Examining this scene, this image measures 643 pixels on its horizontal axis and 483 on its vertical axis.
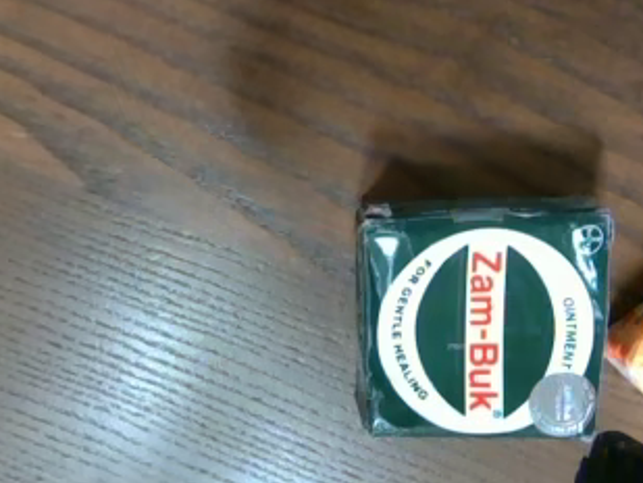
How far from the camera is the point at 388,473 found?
0.218 metres

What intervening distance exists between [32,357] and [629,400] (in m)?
0.185

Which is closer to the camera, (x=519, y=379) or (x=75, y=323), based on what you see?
(x=519, y=379)

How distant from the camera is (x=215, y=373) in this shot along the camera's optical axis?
21.1 cm

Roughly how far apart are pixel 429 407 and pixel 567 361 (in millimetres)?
37

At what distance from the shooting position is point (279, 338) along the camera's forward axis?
8.21 inches

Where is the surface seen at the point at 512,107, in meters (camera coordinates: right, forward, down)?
(0.053, 0.195, -0.038)

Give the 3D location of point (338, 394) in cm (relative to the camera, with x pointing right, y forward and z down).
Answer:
(0.5, 21.3, 4.7)

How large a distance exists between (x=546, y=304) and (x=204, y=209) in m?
0.098

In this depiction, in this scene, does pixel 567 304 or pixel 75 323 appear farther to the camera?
pixel 75 323

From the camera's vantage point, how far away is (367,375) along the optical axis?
189mm

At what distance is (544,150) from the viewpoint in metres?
0.198

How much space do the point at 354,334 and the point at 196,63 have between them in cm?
9.3

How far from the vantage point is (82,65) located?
0.627 ft

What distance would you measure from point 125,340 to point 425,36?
0.418 feet

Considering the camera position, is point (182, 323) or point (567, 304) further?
point (182, 323)

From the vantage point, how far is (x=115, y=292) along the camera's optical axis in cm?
20.6

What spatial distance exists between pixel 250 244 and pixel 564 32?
0.105 m

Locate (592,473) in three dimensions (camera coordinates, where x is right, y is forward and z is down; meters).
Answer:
(0.036, 0.095, 0.031)

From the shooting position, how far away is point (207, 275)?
20.5 cm

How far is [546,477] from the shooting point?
0.716 feet
